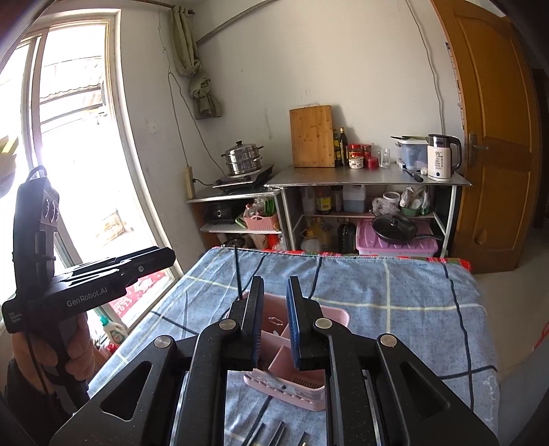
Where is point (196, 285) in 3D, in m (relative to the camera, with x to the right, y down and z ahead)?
(-0.208, 0.150, 0.539)

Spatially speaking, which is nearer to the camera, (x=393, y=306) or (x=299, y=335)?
(x=299, y=335)

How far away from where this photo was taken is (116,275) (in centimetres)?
10.9

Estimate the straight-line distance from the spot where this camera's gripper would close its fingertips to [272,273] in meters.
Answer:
0.409

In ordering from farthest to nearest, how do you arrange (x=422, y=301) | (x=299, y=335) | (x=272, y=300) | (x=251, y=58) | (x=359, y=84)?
(x=251, y=58) → (x=359, y=84) → (x=422, y=301) → (x=272, y=300) → (x=299, y=335)

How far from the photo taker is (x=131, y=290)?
1624 mm

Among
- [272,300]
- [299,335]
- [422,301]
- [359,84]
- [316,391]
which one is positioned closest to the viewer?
[299,335]

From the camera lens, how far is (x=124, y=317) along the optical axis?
3.966ft

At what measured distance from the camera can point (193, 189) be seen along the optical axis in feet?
4.814

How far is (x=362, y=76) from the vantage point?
41.33 inches

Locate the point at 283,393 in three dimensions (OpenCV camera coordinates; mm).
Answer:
(15, 235, 238)

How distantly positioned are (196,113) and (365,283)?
168.5 centimetres

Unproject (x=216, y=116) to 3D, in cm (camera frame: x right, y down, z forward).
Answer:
(-47.6, -95.5, 154.9)

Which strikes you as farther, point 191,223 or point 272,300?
point 191,223

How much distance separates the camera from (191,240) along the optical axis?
1.545 metres

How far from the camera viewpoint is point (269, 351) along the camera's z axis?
10.02 inches

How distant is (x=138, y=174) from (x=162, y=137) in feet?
1.010

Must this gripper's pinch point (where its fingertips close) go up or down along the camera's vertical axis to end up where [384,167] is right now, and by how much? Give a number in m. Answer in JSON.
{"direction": "up", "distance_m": 0.444}

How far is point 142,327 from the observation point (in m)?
0.417

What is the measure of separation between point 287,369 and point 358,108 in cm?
149.5

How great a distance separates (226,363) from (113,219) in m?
4.283

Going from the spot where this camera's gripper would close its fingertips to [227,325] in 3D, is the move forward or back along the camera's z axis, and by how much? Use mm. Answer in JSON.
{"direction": "back", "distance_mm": 52}

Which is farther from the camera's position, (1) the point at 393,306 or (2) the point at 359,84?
(2) the point at 359,84

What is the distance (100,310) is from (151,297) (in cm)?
57.5

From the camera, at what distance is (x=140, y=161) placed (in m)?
1.097

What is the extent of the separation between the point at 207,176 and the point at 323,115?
1012 millimetres

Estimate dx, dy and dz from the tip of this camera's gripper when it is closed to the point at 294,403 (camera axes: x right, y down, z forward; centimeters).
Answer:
(3.1, 21.8, 10.4)
